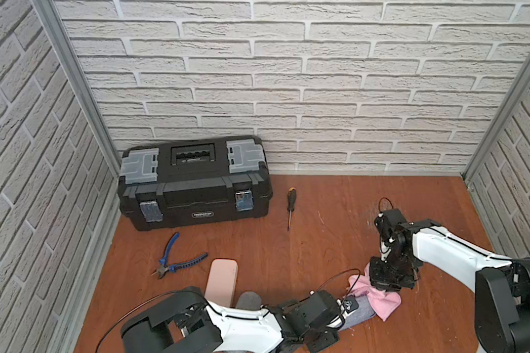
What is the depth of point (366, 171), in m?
1.27
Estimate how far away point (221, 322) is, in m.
0.52
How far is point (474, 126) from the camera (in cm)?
112.7
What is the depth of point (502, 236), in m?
1.09
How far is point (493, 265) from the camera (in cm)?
53.4
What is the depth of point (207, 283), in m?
0.94
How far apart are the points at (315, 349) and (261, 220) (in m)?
0.44
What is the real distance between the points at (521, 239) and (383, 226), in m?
0.48
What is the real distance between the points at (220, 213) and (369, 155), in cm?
53.3
